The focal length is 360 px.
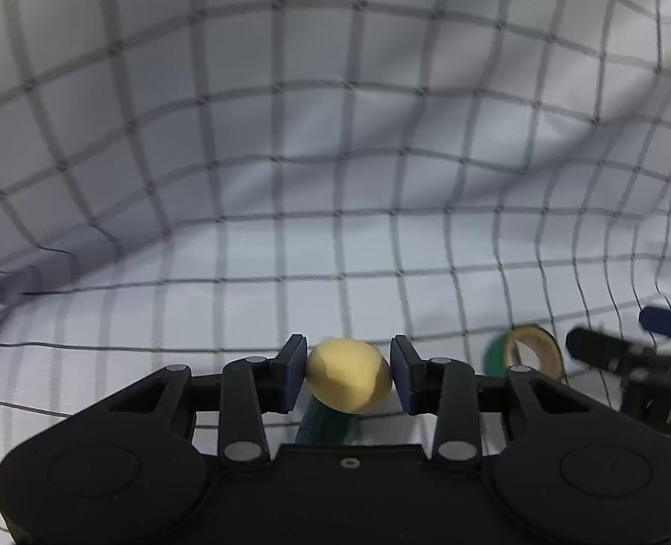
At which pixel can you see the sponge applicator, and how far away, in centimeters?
(348, 374), 12.6 centimeters

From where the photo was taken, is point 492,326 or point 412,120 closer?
point 412,120

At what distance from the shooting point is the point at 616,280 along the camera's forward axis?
0.217m

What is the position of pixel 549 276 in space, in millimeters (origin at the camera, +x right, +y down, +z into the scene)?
(142, 4, 214)

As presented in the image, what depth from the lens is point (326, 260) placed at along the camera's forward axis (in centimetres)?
20.4

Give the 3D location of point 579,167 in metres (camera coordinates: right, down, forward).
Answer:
(0.144, -0.062, 0.174)

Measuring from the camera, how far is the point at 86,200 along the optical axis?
13.4 centimetres

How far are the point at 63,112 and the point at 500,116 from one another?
19.6 cm

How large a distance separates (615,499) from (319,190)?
0.184 m

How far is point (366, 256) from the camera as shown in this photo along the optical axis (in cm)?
20.7

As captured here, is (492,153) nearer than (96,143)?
No

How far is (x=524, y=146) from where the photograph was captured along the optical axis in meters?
0.166

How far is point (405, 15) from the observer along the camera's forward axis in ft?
0.398

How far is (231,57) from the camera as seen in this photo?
0.406 feet

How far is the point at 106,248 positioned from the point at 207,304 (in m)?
0.068

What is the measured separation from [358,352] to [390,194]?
10.1 centimetres

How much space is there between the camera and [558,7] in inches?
4.46

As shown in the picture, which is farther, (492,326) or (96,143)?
(492,326)
